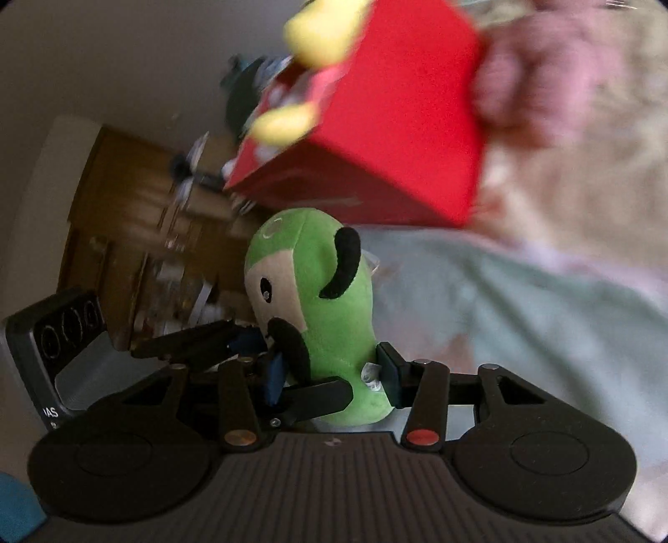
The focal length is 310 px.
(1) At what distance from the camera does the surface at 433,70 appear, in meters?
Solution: Approximately 0.172 meters
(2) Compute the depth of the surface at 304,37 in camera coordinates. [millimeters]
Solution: Approximately 147 millimeters
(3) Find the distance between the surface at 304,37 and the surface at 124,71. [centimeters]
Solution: Approximately 158.1 centimeters
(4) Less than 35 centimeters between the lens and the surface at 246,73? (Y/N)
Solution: N
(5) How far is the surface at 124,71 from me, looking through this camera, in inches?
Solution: Approximately 40.1 inches
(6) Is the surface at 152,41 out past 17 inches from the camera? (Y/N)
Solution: Y
